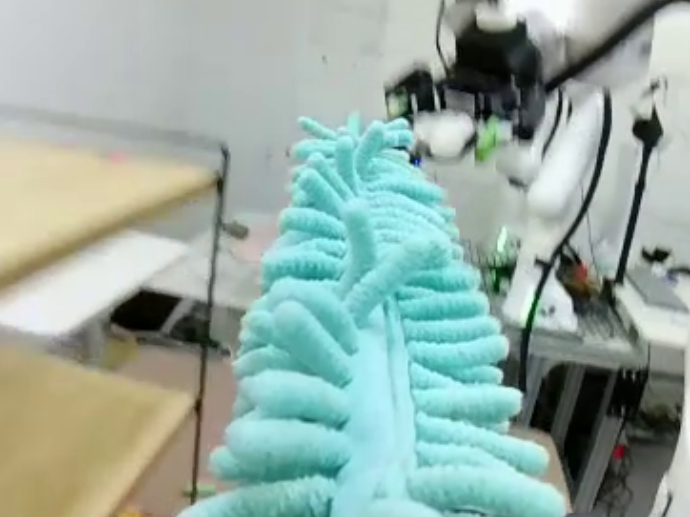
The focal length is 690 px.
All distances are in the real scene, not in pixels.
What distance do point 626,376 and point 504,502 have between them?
1.913 metres

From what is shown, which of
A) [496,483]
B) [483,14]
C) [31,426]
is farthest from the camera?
[483,14]

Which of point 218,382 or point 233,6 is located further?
point 233,6

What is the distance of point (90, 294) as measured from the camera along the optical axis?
44.81 inches

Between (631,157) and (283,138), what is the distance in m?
1.732

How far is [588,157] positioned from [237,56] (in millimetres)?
2146

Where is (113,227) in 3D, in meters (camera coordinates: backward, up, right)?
(-0.322, 0.015, -0.112)

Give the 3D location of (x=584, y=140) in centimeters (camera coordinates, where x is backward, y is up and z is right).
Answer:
(-167.1, 29.8, 61.0)

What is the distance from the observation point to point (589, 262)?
246.7 centimetres

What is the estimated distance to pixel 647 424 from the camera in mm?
3274

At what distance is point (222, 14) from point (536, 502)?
11.428ft

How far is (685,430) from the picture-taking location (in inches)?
29.06

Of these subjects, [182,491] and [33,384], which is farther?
[182,491]

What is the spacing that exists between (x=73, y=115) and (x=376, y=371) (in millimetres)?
2471

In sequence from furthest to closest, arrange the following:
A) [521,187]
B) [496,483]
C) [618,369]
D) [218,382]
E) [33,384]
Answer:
[521,187]
[618,369]
[218,382]
[33,384]
[496,483]

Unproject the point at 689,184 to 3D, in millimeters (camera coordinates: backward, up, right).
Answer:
(-3205, 372, 1751)

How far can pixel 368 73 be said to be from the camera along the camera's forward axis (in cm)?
331.2

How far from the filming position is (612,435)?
1858 millimetres

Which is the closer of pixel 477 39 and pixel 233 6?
pixel 477 39

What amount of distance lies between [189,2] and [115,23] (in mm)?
877

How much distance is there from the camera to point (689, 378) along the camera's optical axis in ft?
2.481

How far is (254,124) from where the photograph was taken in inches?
134.17

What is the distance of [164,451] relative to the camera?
1.551ft
